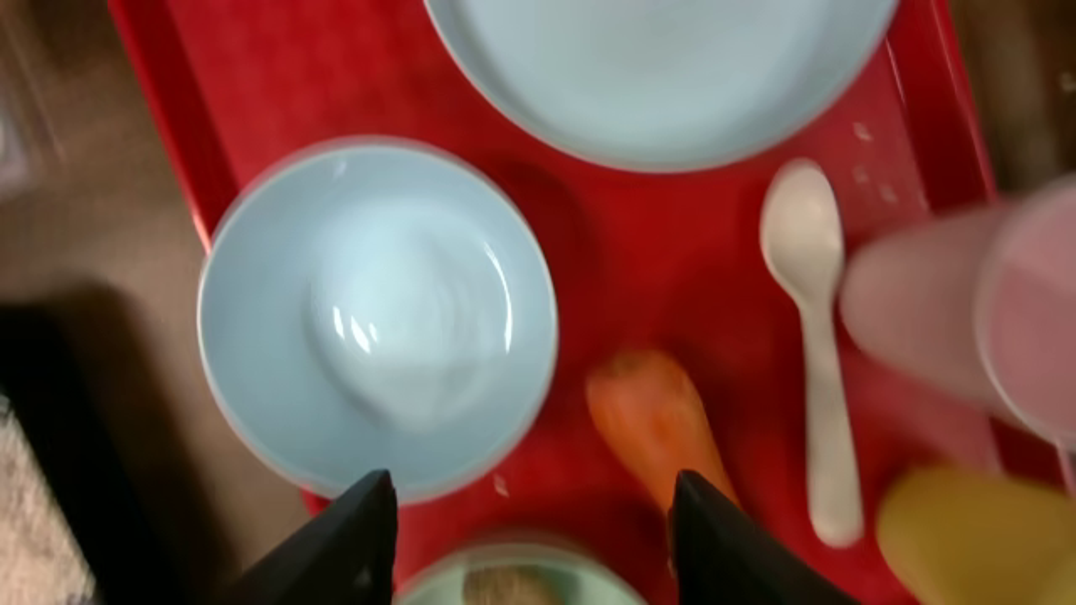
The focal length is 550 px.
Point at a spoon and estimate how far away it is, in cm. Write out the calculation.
Pixel: (801, 217)
Opposite edges: (794, 162), (832, 547)
Apparent size = sqrt((832 - 794)**2 + (547 - 162)**2) = 387 px
True size ~ 16.1 cm
Depth = focal length * true size / apparent size = 550 * 16.1 / 387 = 22.9 cm
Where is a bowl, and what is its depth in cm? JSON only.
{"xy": [379, 303], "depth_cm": 22.2}
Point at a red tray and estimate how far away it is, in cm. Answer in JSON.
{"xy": [278, 74], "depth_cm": 21.7}
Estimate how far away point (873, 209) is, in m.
0.22
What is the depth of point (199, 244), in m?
0.22
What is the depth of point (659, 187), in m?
0.22
